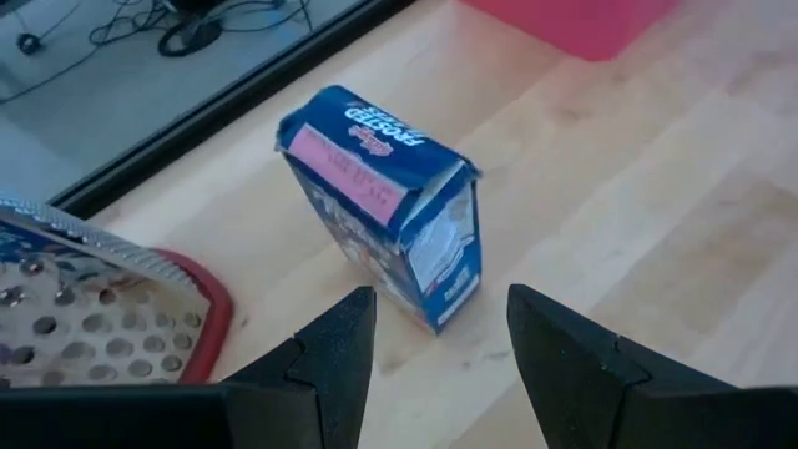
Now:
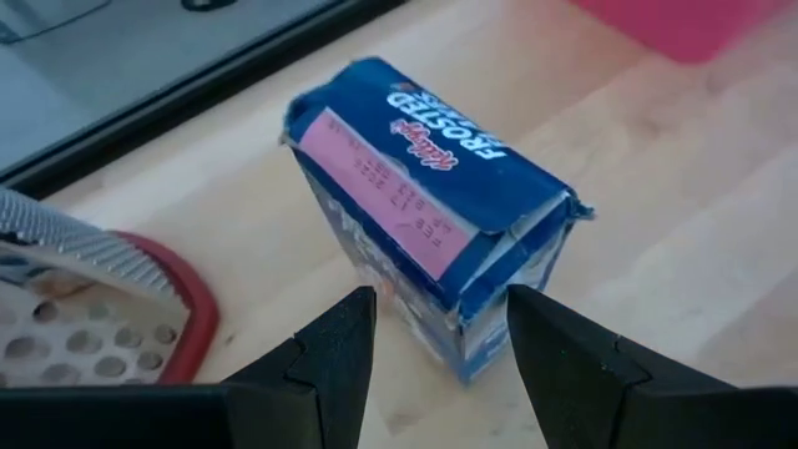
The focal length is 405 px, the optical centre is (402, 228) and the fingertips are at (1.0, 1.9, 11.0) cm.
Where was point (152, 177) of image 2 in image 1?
[165, 201]
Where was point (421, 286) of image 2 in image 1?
[378, 232]
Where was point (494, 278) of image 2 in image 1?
[422, 220]
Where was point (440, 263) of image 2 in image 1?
[387, 214]
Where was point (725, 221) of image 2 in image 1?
[633, 181]
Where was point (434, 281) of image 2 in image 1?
[385, 226]
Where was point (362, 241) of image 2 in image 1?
[341, 218]
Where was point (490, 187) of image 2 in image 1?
[413, 163]
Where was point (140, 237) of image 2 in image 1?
[160, 250]
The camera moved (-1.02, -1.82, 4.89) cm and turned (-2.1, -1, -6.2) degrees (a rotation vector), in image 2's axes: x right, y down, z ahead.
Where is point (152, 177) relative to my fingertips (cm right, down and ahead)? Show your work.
Same point in image 1: (165, 201)
Lens distortion: small
With the camera's turn undone = (165, 201) rotated by (2.1, 1, 6.2) degrees = (178, 161)
Parallax in x = 178 - 152 = 26 px
Pixels from centre = 178 - 402 = -224 px
Depth = (focal length · move right - pixels from centre · move ahead) / parallax = (405 · (-1.02) - (-224) · 4.89) / 26 = (-413.1 - (-1095.36)) / 26 = 682.26 / 26 = 26.2 cm
Right of the camera ≈ -16.4 cm
Down from the camera ≈ -3.4 cm
From the fingertips = (right, down, depth) - fingertips = (-16.4, -3.4, 26.2) - (1.0, 1.9, 11.0) = (-17.4, -5.3, 15.2) cm
Would the fingertips close on that exact spot? no
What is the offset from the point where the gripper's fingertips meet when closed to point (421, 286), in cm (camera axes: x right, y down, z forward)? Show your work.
Same point in image 1: (378, 232)
Lens distortion: small
With the camera's turn undone = (378, 232) rotated by (2.1, 1, 6.2) degrees = (386, 215)
Parallax in y = 215 - 286 = -71 px
Pixels from centre = 215 - 228 = -13 px
Depth = (focal length · move down - pixels from centre · move ahead) / parallax = (405 · (-1.82) - (-13) · 4.89) / (-71) = (-737.1 - (-63.57)) / (-71) = -673.53 / (-71) = 9.5 cm
Right of the camera = (x - centre x) · depth / focal length = (421 - 402) · 9.5 / 405 = 0.4 cm
Down from the camera = (y - centre y) · depth / focal length = (286 - 228) · 9.5 / 405 = 1.4 cm
From the fingertips = (right, down, depth) - fingertips = (0.4, 1.4, 9.5) - (1.0, 1.9, 11.0) = (-0.6, -0.5, -1.5) cm
Would the fingertips close on that exact spot? maybe
